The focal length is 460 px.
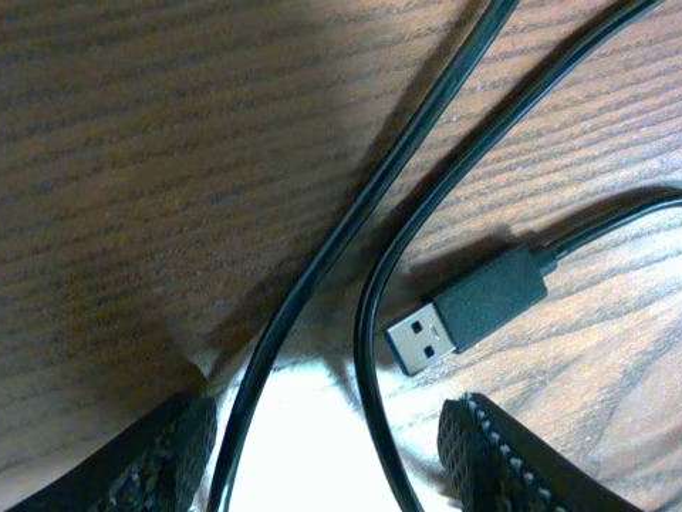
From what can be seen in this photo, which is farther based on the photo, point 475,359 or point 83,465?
point 475,359

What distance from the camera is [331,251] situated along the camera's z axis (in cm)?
9.6

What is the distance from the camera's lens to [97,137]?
78 mm

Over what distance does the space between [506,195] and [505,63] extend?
0.029 metres

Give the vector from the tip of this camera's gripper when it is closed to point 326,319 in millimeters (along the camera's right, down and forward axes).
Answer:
(0, -20, 7)

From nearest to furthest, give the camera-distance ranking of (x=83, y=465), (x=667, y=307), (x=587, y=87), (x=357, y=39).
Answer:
(x=83, y=465)
(x=357, y=39)
(x=587, y=87)
(x=667, y=307)

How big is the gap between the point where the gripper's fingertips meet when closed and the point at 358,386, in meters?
0.013

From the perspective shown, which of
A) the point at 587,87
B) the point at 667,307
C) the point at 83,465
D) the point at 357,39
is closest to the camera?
the point at 83,465

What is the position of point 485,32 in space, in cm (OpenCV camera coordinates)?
(3.0, -4.6, 9.6)

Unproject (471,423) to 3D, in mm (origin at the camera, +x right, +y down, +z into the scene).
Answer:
(22, 29, 81)

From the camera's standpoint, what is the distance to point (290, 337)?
100 millimetres

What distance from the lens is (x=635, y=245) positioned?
12.9 cm

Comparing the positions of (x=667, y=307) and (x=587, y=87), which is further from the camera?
(x=667, y=307)

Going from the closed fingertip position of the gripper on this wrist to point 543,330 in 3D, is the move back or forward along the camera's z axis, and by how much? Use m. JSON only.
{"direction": "forward", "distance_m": 0.030}

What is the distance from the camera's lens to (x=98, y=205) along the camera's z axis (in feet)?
0.265

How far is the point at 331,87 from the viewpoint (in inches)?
3.55

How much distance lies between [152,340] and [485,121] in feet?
0.278

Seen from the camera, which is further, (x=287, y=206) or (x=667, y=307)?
(x=667, y=307)

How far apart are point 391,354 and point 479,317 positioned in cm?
2.2

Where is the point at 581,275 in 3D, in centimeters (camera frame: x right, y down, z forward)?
(6.5, 0.5, 12.5)

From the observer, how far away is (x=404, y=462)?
0.120 m

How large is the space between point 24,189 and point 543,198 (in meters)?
0.110

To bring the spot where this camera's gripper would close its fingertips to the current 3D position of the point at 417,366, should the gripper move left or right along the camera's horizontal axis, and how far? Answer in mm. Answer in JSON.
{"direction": "right", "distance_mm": 21}

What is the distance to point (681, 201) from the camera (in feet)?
0.417

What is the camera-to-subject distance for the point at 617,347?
0.450 feet

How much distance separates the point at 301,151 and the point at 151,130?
1.10 inches

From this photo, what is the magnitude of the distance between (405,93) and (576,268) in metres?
0.068
